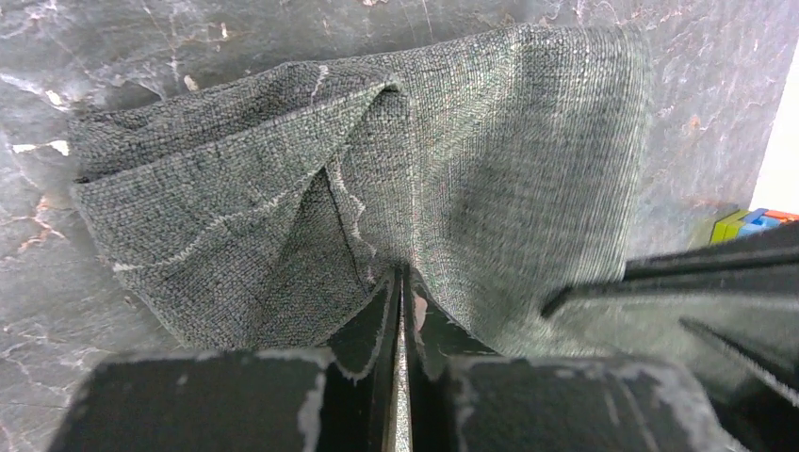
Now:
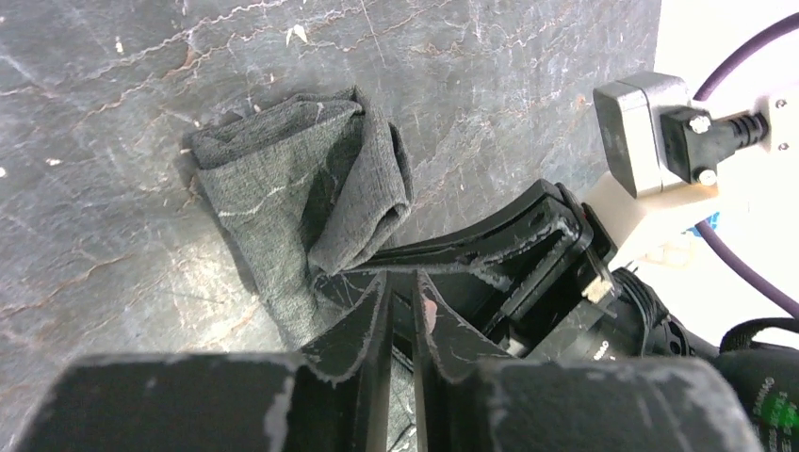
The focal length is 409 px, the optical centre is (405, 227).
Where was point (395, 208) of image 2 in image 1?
moved
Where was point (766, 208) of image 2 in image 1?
out of view
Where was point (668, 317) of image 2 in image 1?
moved
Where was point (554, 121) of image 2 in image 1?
[659, 147]
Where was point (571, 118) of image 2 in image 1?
[680, 145]
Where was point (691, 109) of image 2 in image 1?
moved
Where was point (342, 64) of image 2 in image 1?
[360, 26]
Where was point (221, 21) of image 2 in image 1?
out of view
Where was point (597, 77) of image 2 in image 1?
[719, 95]
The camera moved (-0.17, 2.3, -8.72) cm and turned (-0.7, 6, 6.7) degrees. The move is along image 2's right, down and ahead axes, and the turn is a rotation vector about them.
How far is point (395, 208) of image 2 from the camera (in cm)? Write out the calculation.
In image 1: it moved, so can't triangulate
Estimated depth ≈ 17.2 cm
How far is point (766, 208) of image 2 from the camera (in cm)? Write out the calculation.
In image 1: out of view, so can't triangulate
Estimated depth ≈ 57.7 cm
